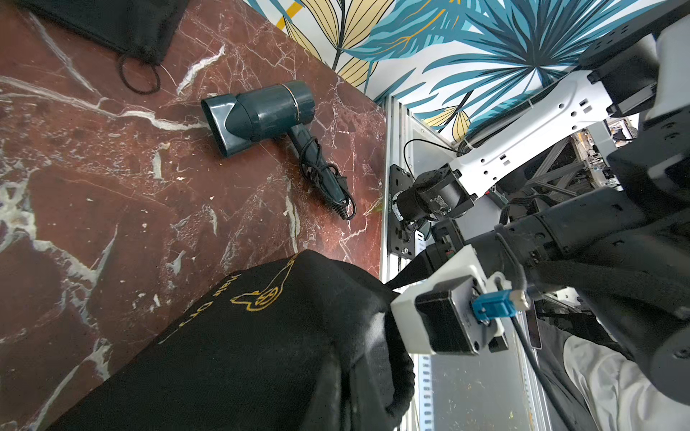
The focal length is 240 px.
- sensor-to-pixel (484,291) distance: 135 mm
- pixel (369,59) distance to camera: 582 mm
- pixel (380,206) depth estimate: 504 mm
- pixel (478,389) camera distance: 501 mm
- viewer distance to pixel (563,109): 328 mm
- far object pixel (337,109) vs pixel (67,358): Pixel (337,109)
